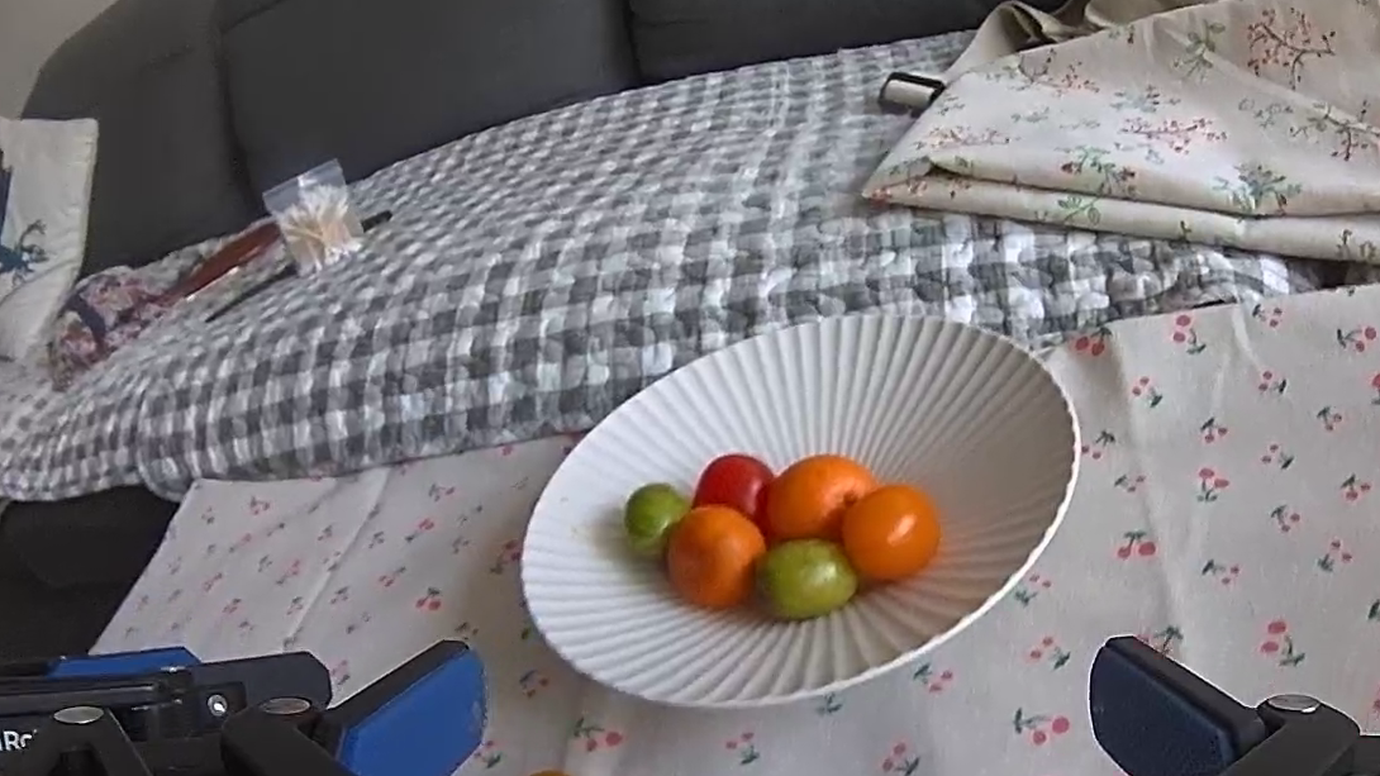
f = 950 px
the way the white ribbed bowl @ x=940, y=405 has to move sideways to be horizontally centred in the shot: left.
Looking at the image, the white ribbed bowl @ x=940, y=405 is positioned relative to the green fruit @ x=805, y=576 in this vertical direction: up.
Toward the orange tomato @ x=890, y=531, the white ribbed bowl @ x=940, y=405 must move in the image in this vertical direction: down.
